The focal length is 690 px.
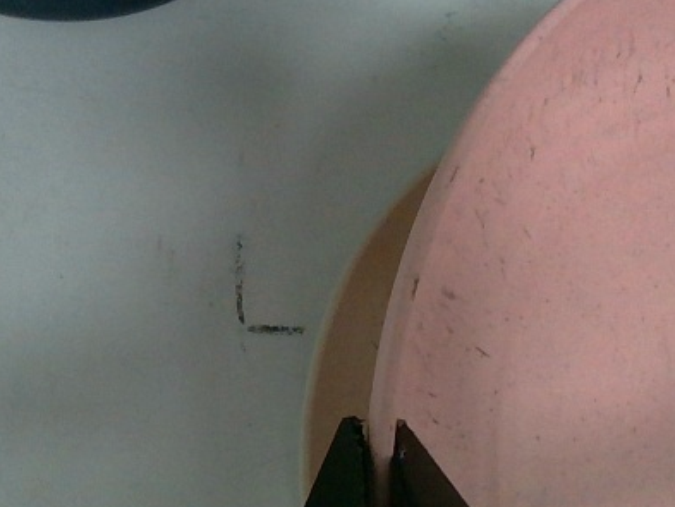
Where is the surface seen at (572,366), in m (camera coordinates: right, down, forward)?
(0.047, 0.023, 0.139)

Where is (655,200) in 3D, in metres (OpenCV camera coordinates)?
(0.071, -0.012, 0.158)

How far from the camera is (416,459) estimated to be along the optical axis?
0.090 meters

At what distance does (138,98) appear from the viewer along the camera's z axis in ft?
0.712

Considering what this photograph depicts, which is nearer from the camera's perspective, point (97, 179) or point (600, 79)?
point (600, 79)

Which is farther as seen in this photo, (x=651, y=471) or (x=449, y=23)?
(x=449, y=23)

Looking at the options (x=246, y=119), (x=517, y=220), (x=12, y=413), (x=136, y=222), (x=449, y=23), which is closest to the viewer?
(x=517, y=220)

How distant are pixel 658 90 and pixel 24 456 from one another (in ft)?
0.588

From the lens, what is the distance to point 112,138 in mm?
210

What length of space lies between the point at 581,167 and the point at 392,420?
0.265ft

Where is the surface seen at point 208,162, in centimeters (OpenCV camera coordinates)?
(-4.1, -2.8, 21.5)

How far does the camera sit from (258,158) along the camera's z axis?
21.9cm

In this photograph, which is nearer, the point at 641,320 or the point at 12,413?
the point at 641,320

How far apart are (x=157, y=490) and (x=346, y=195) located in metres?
0.106

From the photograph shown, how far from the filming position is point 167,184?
209 mm

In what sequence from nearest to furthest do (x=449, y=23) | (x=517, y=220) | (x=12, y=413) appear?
(x=517, y=220), (x=12, y=413), (x=449, y=23)

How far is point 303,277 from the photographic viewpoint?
0.208m

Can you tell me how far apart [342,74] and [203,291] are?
0.299 feet

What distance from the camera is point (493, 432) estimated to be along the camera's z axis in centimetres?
12.9

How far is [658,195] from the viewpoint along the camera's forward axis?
159 mm

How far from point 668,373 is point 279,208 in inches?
4.64

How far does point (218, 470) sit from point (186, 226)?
0.072 metres

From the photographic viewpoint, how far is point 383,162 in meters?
0.229
